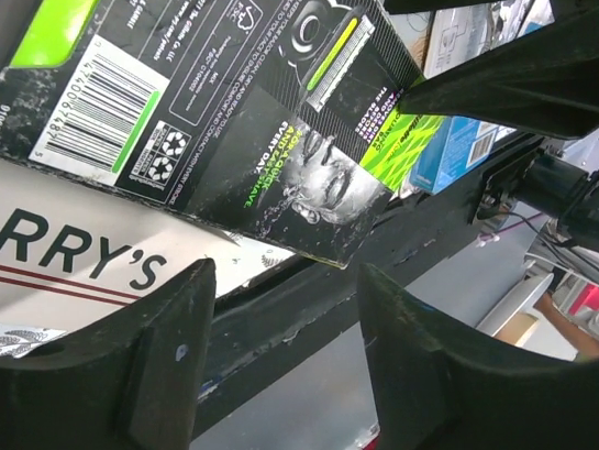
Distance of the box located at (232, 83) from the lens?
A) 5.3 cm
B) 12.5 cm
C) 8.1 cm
B) 12.5 cm
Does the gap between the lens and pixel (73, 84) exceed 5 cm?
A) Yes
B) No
A) Yes
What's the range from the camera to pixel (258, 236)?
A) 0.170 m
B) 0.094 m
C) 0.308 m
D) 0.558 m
A) 0.170 m
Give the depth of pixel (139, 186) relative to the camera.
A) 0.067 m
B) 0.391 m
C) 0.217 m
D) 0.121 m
D) 0.121 m
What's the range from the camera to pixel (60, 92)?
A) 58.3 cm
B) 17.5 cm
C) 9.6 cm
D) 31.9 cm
C) 9.6 cm
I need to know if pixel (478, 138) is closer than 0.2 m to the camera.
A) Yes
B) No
B) No
